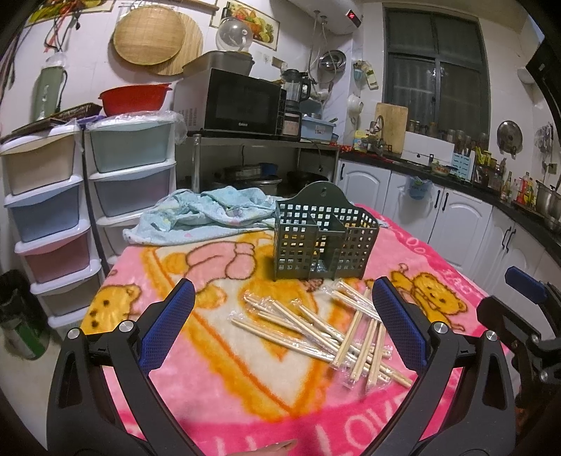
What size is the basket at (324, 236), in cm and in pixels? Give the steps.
Actual span: about 17.5 cm
Edge pixels: (325, 182), (326, 277)
Apparent span = sqrt((326 - 325)^2 + (277 - 182)^2) = 95 px
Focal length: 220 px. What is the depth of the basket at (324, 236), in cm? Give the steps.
Depth = focal length * actual span / apparent span = 220 * 17.5 / 95 = 40.5 cm
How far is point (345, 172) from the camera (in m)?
1.596
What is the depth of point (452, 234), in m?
1.162
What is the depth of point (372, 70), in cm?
161.8
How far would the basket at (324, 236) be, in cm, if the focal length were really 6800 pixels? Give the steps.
Depth = focal length * actual span / apparent span = 6800 * 17.5 / 95 = 1252.6 cm
